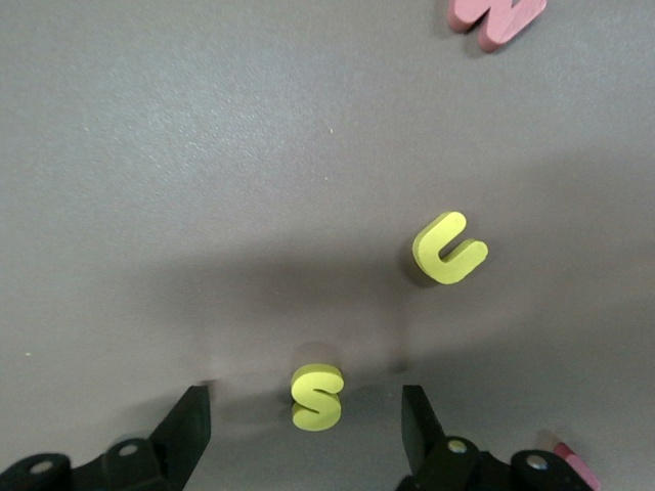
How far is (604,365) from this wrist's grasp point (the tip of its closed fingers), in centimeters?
12.8

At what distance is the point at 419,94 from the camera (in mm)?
147

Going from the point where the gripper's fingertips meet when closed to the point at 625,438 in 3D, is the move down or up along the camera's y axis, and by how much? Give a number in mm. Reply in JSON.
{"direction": "down", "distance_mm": 21}

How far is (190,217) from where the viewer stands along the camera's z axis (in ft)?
0.477

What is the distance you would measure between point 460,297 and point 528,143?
66 mm

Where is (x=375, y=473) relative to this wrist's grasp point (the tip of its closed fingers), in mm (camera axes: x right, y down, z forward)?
(29, 31, 1)

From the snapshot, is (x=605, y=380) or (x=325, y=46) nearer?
(x=325, y=46)

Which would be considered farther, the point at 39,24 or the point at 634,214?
the point at 634,214

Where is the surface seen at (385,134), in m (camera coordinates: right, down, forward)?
(0.020, -0.043, 0.148)

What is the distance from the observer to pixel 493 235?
157mm

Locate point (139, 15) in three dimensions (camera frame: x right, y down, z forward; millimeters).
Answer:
(-66, -81, 135)

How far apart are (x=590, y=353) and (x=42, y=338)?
0.218m

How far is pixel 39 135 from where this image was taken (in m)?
0.137

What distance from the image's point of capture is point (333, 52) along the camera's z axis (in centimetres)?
14.3

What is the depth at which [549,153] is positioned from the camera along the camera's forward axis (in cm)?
15.5

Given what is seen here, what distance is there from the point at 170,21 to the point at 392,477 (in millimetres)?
195

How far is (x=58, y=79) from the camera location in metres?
0.136

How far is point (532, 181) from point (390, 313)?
76 millimetres

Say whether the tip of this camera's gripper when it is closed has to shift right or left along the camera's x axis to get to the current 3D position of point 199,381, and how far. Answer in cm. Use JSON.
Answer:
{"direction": "left", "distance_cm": 4.1}

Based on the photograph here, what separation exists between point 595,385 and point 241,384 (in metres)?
0.150

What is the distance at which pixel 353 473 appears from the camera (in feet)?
0.538

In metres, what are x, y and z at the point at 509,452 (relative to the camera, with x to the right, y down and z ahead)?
(0.077, 0.087, 0.169)

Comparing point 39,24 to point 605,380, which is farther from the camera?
point 605,380

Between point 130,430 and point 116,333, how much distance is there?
0.039m

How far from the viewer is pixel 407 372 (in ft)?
0.527
